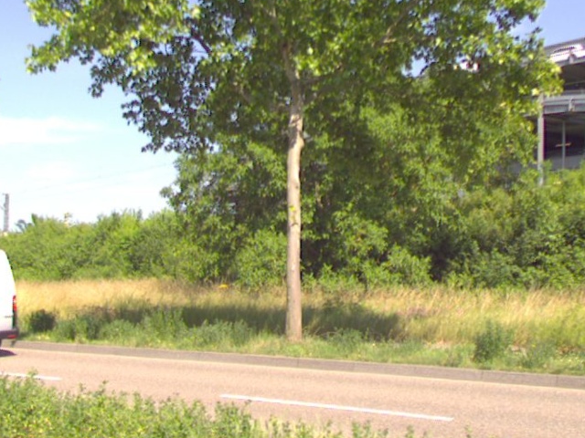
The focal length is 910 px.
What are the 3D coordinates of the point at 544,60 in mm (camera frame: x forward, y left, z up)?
(16182, -4301, 2641)

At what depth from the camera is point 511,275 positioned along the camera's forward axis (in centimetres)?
3731

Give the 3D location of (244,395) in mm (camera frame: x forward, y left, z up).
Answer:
(11033, 591, -2107)

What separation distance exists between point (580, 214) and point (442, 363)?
1034 inches

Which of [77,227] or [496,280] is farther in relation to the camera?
[77,227]

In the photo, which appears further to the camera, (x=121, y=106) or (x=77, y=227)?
(x=77, y=227)

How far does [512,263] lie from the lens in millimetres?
38059

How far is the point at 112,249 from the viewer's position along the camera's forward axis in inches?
2512

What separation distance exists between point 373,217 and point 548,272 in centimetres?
752

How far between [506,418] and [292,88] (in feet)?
37.3

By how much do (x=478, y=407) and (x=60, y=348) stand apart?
946cm

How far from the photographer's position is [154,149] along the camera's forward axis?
19430 millimetres

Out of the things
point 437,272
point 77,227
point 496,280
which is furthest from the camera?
point 77,227

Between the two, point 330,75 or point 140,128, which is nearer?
point 330,75

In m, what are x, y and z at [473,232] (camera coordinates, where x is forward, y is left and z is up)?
(41.27, -7.98, -0.59)

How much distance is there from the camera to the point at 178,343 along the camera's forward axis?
16011mm

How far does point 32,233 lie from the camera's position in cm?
7826

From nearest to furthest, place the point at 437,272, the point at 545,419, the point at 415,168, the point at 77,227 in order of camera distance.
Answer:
the point at 545,419
the point at 415,168
the point at 437,272
the point at 77,227

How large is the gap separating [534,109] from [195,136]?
23.8ft

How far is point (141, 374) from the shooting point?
529 inches

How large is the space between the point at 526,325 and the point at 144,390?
34.1 ft

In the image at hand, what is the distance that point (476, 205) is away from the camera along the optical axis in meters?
46.1

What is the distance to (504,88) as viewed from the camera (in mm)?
17859
